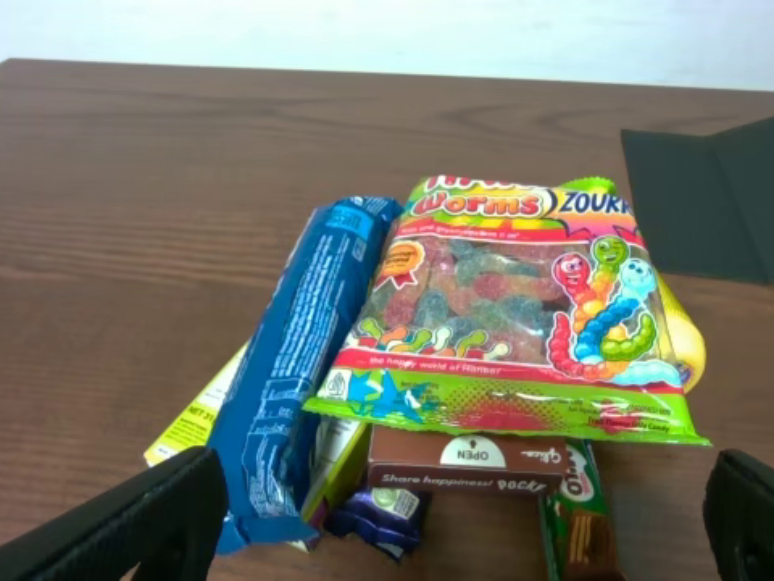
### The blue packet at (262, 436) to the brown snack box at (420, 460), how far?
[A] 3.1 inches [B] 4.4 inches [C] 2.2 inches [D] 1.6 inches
C

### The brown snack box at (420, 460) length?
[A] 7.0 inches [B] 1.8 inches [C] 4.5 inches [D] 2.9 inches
D

